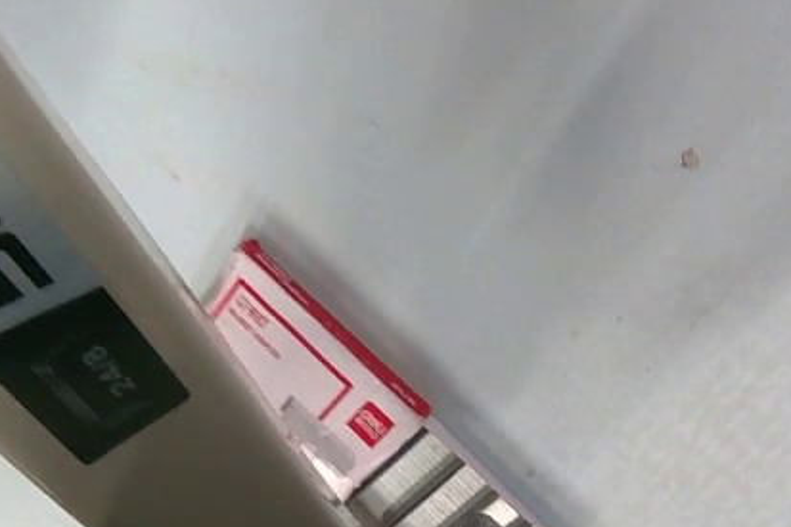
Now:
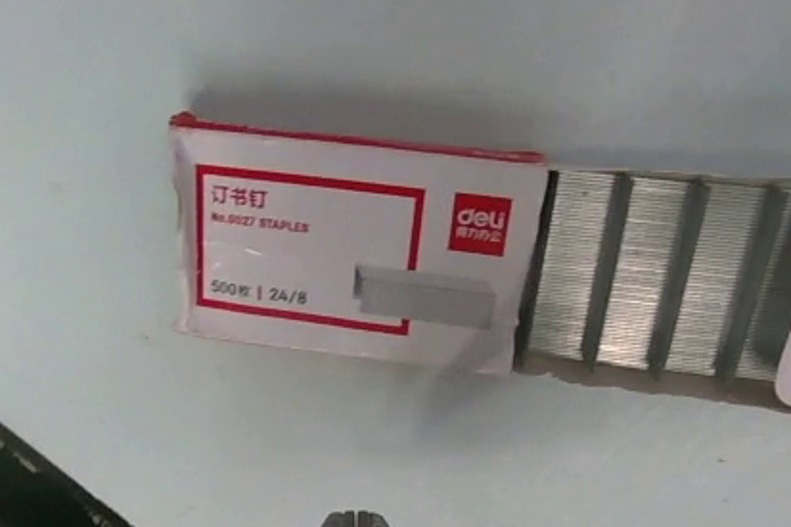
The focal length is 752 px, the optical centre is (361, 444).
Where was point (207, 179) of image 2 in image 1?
moved
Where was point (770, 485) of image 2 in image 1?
out of view
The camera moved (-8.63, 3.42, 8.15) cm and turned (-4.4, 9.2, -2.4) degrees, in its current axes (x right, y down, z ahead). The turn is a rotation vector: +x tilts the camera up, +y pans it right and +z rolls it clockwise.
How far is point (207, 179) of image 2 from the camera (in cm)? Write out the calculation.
Same point in image 1: it moved, so can't triangulate
Depth ≈ 13.9 cm
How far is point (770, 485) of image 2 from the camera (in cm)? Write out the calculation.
Same point in image 1: out of view, so can't triangulate
Depth ≈ 15.1 cm
